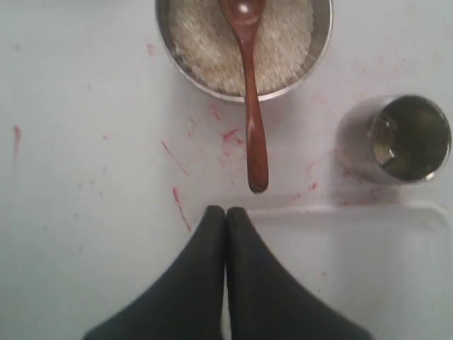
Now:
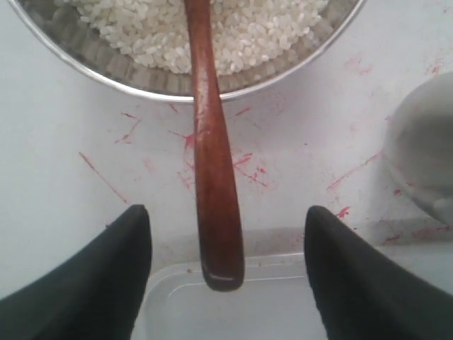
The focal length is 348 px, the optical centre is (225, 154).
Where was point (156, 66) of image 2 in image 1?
[218, 88]
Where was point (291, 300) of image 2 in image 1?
[283, 240]
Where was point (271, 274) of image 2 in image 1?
[271, 222]
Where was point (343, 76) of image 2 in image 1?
[312, 105]
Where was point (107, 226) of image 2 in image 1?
[173, 187]
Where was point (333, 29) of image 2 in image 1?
[308, 75]
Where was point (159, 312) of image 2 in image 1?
hidden
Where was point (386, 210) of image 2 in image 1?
[339, 185]
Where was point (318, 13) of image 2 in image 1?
[299, 66]
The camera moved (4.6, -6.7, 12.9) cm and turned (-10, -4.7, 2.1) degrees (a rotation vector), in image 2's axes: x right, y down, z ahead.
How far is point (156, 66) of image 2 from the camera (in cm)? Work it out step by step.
In image 1: (218, 88)
Lens distortion: small
Corrected for the turn = (218, 88) rotated by (10, 4.7, -2.1) degrees = (243, 22)
Shift in x = 243 − 156 = 87 px
Pixels from centre = 243 − 225 = 18 px
Depth = (focal length × move right − pixels from centre × move ahead) ÷ shift = (348 × 4.6 − 18 × 12.9) ÷ 87 = (1600.8 − 232.2) ÷ 87 = 1368.6 ÷ 87 = 15.7 cm
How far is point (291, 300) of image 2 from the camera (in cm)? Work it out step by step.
In image 1: (283, 240)
Lens distortion: small
Corrected for the turn = (283, 240) rotated by (10, 4.7, -2.1) degrees = (313, 176)
Shift in y = 176 − 300 = -124 px
Pixels from centre = 176 − 154 = 22 px
Depth = (focal length × move down − pixels from centre × move ahead) ÷ shift = (348 × (-6.7) − 22 × 12.9) ÷ (-124) = (-2331.6 − 283.8) ÷ (-124) = -2615.4 ÷ (-124) = 21.1 cm
